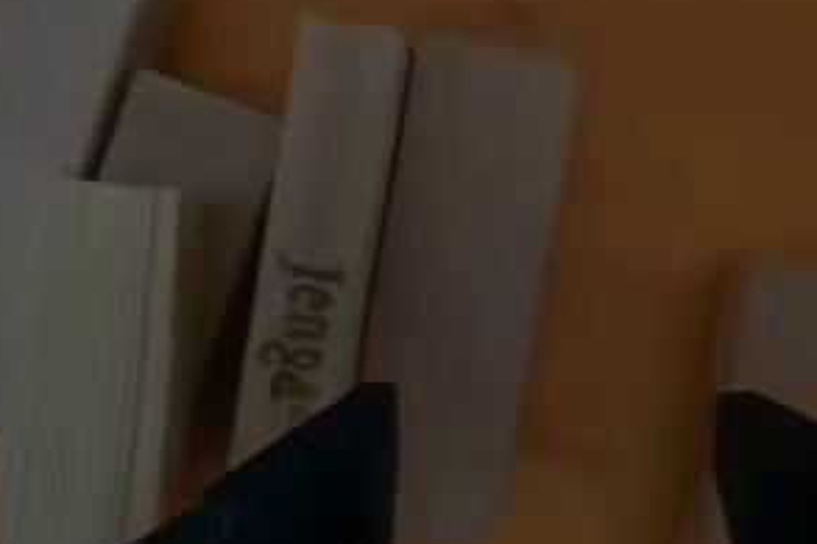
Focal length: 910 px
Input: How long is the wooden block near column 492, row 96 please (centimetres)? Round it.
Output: approximately 7 centimetres
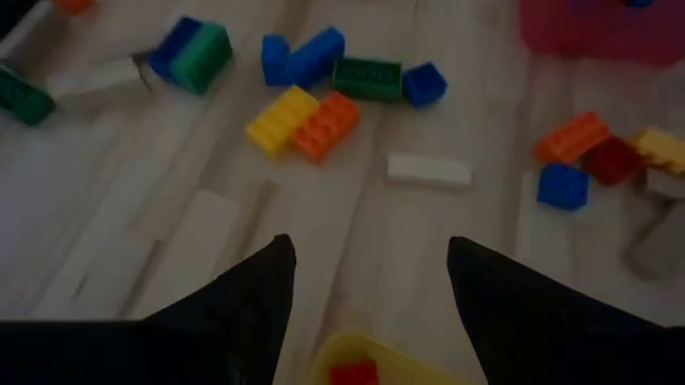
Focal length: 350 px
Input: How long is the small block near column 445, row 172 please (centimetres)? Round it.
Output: approximately 7 centimetres
